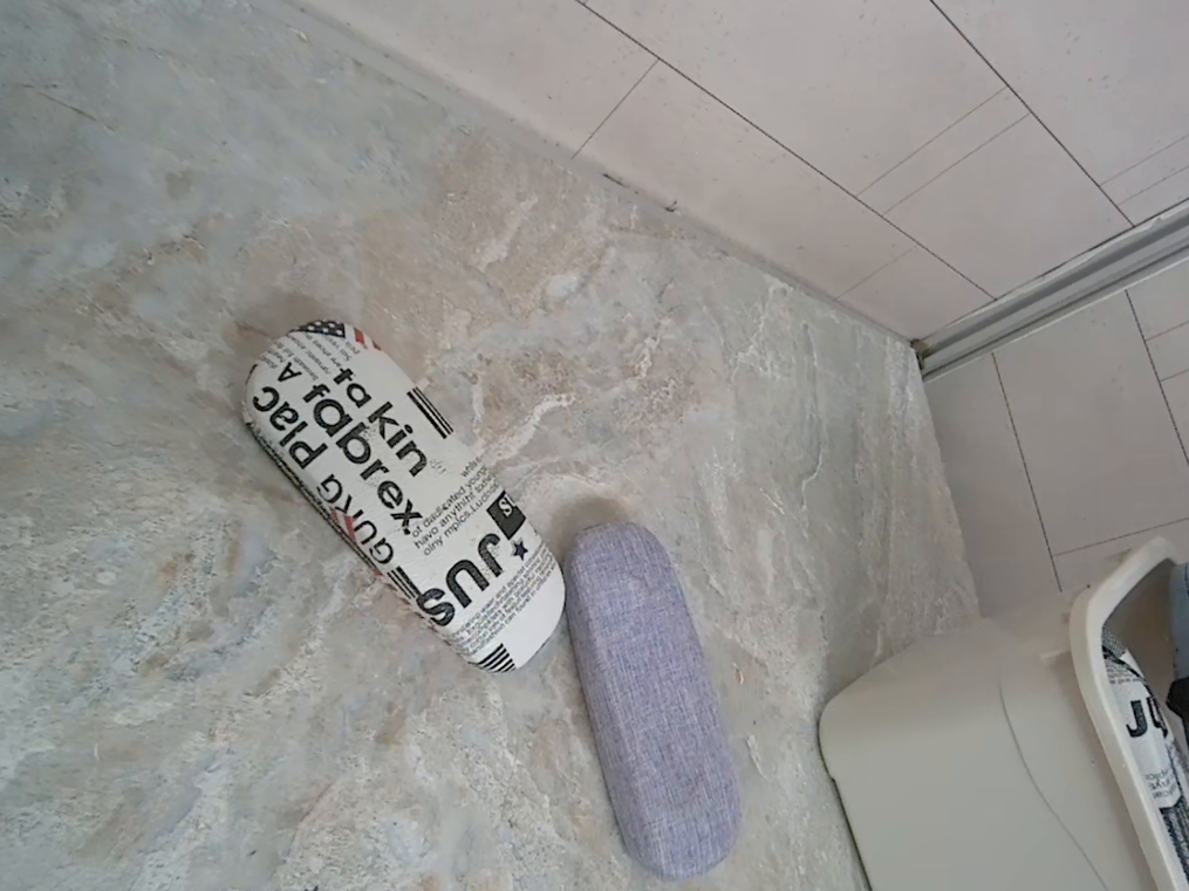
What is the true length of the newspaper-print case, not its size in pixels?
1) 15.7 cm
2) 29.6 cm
1
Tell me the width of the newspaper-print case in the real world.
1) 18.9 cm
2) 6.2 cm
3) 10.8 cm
2
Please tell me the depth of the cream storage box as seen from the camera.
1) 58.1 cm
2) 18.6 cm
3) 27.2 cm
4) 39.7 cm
4
